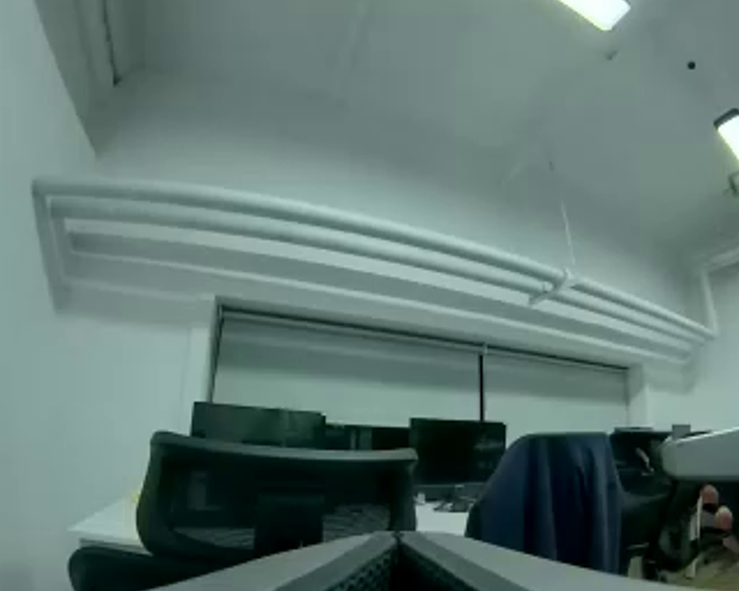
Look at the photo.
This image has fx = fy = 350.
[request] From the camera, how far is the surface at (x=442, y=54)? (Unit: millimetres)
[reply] 1985
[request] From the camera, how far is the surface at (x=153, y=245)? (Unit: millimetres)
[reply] 1686
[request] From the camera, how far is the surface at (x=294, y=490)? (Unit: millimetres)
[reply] 317
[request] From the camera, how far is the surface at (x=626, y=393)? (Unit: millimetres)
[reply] 2659
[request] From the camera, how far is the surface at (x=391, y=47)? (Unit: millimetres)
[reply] 1987
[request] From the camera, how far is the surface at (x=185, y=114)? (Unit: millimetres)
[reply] 1986
